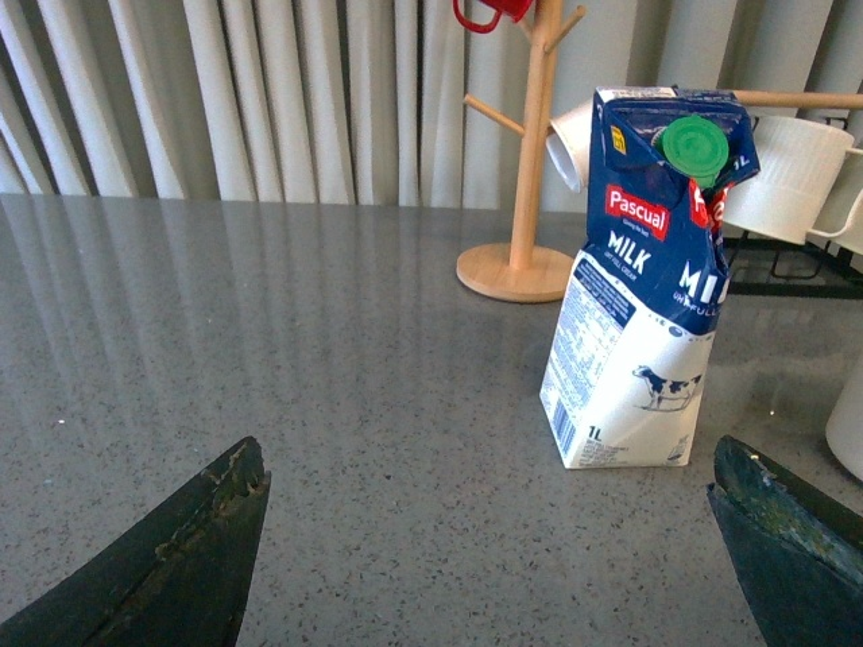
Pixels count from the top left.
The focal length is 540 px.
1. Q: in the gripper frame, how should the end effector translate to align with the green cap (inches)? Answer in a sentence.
The in-plane displacement between the gripper axis and the green cap amounts to 4.2 inches to the right and 1.0 inches up.
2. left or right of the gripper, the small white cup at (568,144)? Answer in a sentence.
The small white cup at (568,144) is positioned to the gripper's right.
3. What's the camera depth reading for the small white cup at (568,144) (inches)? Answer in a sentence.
Looking through the camera, the small white cup at (568,144) is about 17.8 inches away.
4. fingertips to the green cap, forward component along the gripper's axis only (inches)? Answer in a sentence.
Along the gripper's pointing direction, the green cap lies ahead of the fingertips by 6.5 inches.
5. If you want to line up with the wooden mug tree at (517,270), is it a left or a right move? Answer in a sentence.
The side of the gripper that the wooden mug tree at (517,270) is on is the right.
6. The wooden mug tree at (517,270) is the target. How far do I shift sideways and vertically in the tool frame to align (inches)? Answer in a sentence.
The sideways and vertical offset from the gripper's axis to the wooden mug tree at (517,270) is 3.0 inches to the right and 5.6 inches down.
